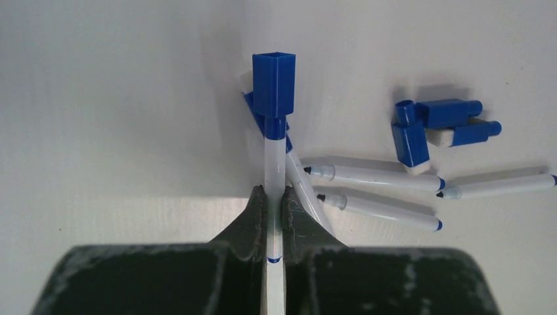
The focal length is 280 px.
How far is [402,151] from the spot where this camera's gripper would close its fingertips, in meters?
0.072

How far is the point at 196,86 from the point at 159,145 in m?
0.033

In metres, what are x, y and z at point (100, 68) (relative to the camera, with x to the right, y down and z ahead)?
(-0.076, -0.039, 0.119)

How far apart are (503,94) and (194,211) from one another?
185 mm

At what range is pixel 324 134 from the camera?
14.9 centimetres

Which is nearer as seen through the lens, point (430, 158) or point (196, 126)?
point (196, 126)

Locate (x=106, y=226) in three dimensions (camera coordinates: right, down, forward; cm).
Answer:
(-9.0, 3.5, 14.5)

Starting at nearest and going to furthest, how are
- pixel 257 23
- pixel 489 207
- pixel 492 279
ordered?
pixel 257 23, pixel 489 207, pixel 492 279

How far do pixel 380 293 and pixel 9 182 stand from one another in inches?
6.60

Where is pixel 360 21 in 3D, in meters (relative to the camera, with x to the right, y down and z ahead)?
(0.038, -0.064, 0.131)

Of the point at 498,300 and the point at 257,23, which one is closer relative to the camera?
the point at 257,23

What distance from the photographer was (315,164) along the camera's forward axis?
0.154 meters

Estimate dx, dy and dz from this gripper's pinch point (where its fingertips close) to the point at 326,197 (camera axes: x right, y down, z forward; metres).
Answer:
(0.028, 0.004, 0.012)

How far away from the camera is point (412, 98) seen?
15.0cm

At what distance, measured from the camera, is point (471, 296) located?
0.031m

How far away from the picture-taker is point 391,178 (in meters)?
0.161

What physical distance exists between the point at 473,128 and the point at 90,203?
0.663 feet

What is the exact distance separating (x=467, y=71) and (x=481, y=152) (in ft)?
0.174

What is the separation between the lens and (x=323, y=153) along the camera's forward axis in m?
0.152

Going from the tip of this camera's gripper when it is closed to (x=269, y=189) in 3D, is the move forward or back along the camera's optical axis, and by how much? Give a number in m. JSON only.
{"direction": "back", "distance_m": 0.023}

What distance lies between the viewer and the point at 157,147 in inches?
5.34

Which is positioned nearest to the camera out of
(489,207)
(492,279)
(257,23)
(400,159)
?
(257,23)

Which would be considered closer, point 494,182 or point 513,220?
point 494,182

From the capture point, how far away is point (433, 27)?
0.138m

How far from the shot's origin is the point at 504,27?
0.145 metres

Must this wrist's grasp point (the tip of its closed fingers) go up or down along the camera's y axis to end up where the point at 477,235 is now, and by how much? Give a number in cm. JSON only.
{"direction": "down", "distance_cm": 3.7}

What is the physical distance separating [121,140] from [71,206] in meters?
0.044
